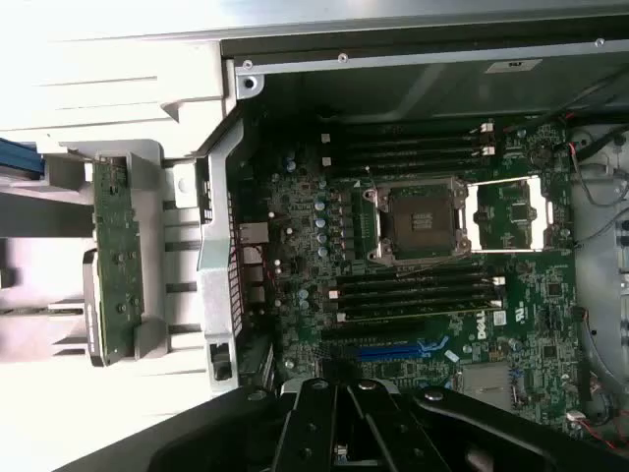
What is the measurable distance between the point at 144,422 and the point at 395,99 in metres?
0.371

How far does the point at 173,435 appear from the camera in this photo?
8.4 centimetres

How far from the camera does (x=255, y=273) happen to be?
335 millimetres

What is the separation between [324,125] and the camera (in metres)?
0.340

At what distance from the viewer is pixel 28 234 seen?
26.6 cm

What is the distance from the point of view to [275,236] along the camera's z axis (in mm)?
350

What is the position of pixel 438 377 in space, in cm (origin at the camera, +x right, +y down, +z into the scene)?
(11.6, 12.7, 35.8)

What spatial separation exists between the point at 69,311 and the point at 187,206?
0.692ft

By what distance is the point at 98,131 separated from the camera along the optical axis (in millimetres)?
367

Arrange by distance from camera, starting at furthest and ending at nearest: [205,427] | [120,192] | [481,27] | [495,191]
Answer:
[495,191] → [120,192] → [481,27] → [205,427]

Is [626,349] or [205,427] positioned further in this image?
[626,349]

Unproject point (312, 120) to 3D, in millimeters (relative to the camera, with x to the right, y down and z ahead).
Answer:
(-1, -104, 335)

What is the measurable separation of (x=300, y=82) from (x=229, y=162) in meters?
0.062

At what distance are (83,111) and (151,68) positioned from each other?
0.078 metres

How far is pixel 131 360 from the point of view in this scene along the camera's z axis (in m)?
0.326

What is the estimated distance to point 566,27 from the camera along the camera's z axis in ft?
0.668

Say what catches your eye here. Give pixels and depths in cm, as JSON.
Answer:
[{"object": "gpu", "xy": [117, 255], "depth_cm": 30.8}, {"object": "motherboard", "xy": [413, 285], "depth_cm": 35.2}, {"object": "open CPU socket", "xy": [418, 215], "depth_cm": 35.1}]
